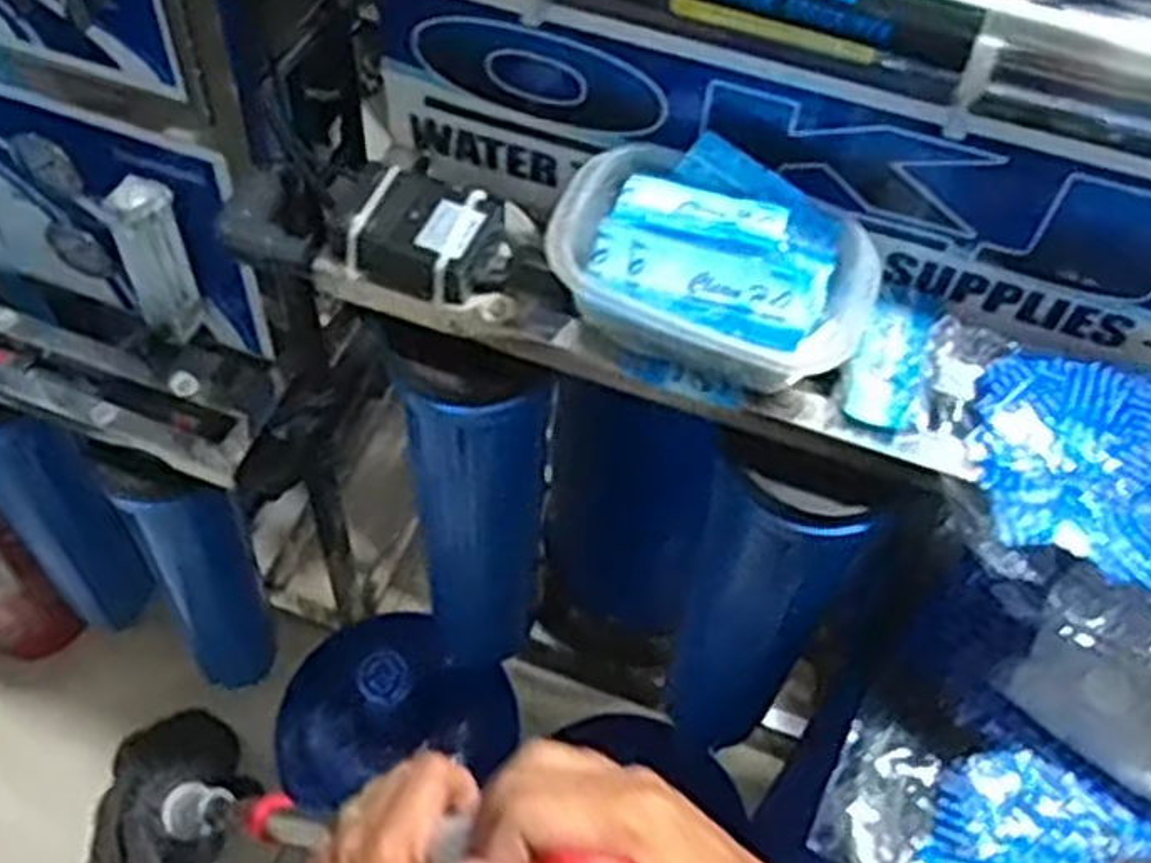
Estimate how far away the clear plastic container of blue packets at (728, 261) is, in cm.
70.1
